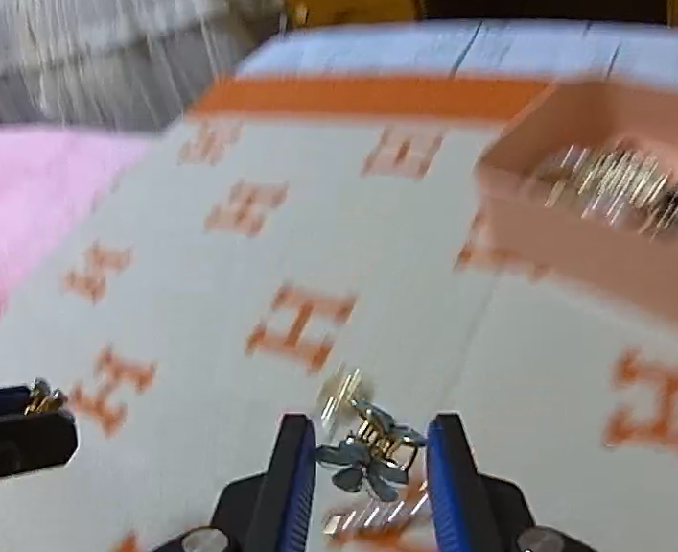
Checking the spot at pixel column 332, row 355 against the spot at pixel column 149, row 47, the one with less depth is the spot at pixel column 332, row 355.
The estimated depth of the spot at pixel column 605, row 276 from the camera is 0.238 m.
The estimated depth of the spot at pixel column 26, row 156 from the camera is 0.953 m.
Looking through the camera, the spot at pixel column 191, row 87 is about 1.433 m away.
In camera coordinates, the spot at pixel column 462, row 348 has a depth of 0.251 m.
